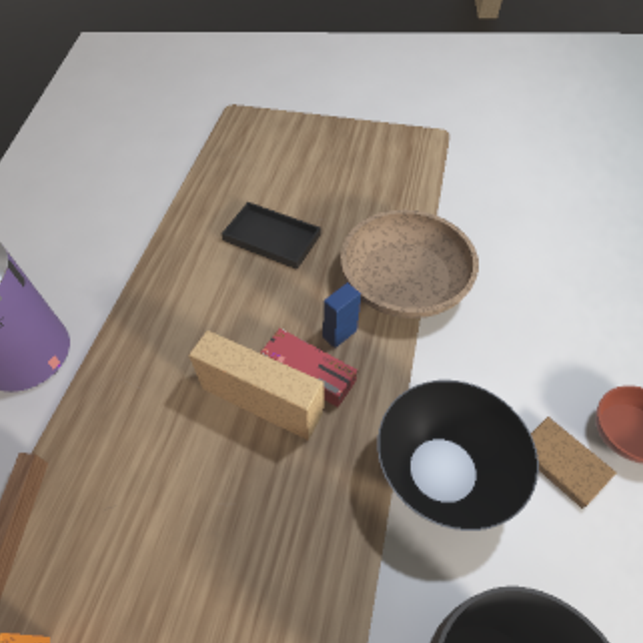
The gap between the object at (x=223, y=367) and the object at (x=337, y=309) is 6 cm.
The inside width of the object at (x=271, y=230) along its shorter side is 4 cm.
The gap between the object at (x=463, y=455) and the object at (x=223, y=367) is 4 cm.
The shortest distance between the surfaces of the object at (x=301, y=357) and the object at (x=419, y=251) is 5 cm.
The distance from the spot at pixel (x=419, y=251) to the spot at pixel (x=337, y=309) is 13 cm.
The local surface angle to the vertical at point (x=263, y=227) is 88 degrees.
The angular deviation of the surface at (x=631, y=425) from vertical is 90 degrees.
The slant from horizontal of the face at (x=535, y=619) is 82 degrees.
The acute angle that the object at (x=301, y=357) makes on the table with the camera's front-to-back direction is 58 degrees.
